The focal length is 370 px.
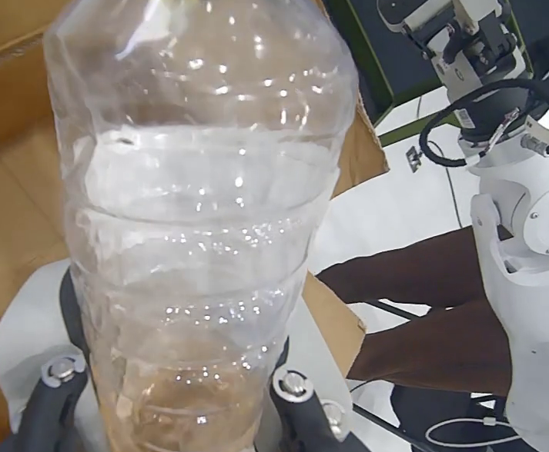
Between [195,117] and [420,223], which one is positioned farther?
[420,223]

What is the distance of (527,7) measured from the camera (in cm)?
115.8

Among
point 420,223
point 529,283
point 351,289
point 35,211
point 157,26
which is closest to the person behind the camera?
point 157,26

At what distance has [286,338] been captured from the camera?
4.17 inches

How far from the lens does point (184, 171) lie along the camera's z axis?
74 mm

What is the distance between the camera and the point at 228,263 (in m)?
0.082

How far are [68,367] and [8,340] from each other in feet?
0.082

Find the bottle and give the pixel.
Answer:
(197, 192)

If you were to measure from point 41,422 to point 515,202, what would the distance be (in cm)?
41.7

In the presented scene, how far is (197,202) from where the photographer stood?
76 millimetres

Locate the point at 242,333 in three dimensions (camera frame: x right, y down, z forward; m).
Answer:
(-0.007, 0.026, 0.090)

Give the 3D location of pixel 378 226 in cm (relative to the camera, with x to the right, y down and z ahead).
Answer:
(49.8, 1.1, 198.9)

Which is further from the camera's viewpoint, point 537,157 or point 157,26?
point 537,157

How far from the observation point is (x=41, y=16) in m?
0.237

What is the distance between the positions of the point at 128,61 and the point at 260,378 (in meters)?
0.081

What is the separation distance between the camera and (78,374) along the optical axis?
0.077m

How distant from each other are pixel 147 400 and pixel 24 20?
0.854 feet

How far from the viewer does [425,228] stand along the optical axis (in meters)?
2.271
